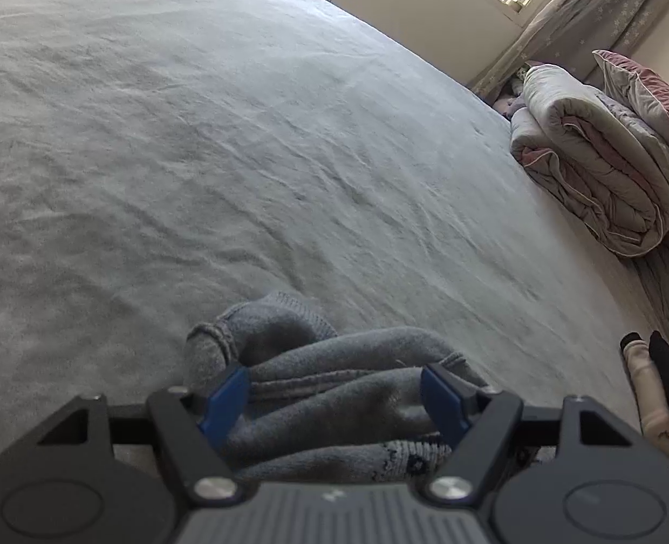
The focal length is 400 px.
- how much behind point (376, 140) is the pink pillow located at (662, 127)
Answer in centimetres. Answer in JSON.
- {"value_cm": 22.5}
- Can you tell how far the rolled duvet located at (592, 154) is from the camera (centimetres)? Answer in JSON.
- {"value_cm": 79.1}
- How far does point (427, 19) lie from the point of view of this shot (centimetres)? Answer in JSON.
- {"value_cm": 190.9}
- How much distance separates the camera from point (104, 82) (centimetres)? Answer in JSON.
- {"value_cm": 28.1}
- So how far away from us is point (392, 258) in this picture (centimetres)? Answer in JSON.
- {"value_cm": 32.6}
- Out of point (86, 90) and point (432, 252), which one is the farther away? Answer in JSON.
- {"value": "point (432, 252)"}
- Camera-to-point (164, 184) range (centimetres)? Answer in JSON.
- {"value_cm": 24.5}
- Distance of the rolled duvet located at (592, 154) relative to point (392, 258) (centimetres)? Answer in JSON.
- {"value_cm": 78.3}
